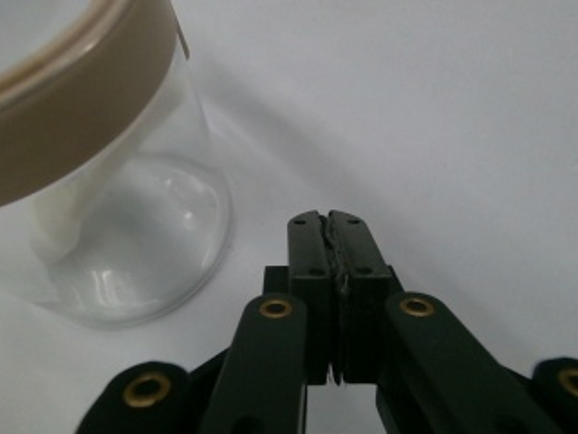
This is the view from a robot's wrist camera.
Point to a jar, then give the depth in millimeters. If it isn't there, say 'none'.
=> <91, 190>, 155 mm
the depth at point <550, 76>, in millimeters? Number only.
=> 179
